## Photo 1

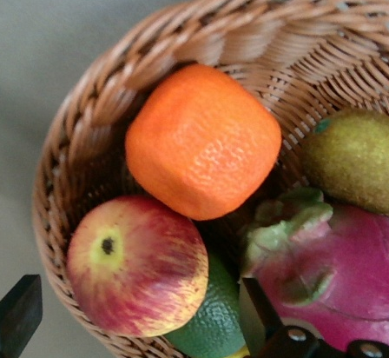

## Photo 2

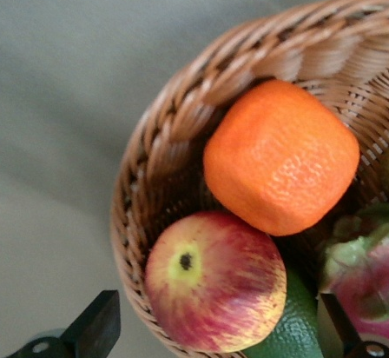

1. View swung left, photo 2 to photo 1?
no
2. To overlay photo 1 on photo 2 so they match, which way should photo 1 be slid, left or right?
right
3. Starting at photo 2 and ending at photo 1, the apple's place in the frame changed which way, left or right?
left
